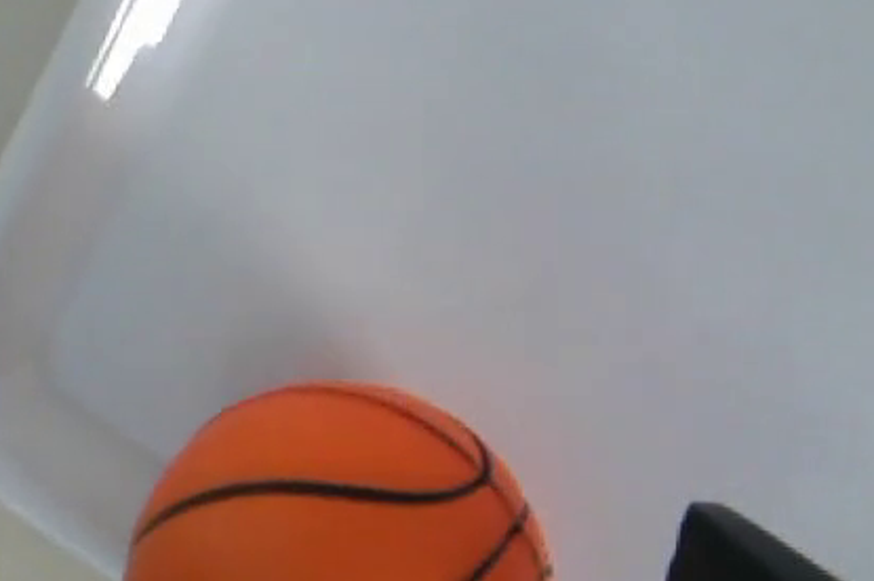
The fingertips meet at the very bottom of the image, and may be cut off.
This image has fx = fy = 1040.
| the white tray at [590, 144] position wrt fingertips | 43 mm right / 39 mm up / 56 mm forward |
